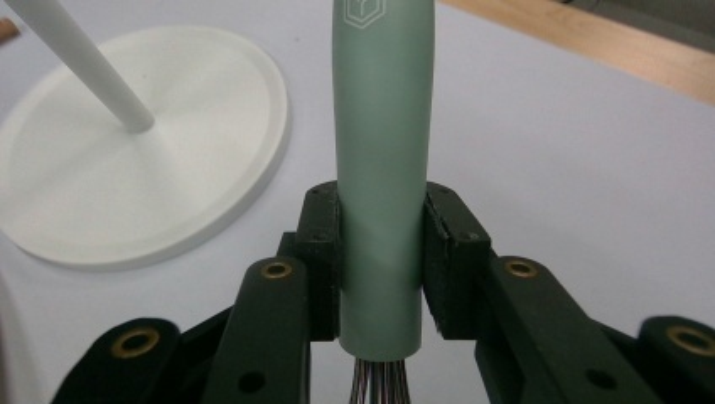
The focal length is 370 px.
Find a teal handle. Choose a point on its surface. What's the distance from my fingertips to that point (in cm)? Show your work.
Where the fingertips would meet: pixel (385, 222), depth ≈ 11.2 cm
Teal handle: pixel (383, 29), depth ≈ 7.7 cm
Ahead = object depth - fingertip depth = 7.7 - 11.2 = -3.5 cm
Right of the fingertips ≈ -0.3 cm
Down from the fingertips ≈ -4.3 cm
Straight-line distance = √(ahead² + right² + down²) = √((-3.5)² + (-0.3)² + (-4.3)²) = 5.6 cm
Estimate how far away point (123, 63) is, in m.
0.286
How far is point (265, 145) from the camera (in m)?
0.239
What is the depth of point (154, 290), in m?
0.210
